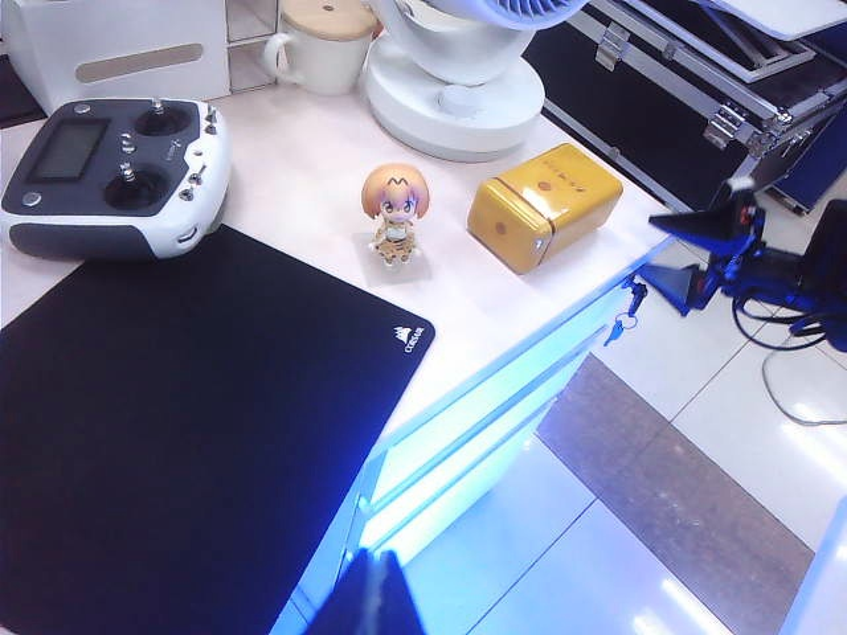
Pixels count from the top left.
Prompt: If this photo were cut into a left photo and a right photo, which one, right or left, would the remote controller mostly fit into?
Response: left

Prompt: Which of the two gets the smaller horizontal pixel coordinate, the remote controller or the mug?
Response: the remote controller

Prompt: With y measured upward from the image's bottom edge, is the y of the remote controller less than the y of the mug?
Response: yes

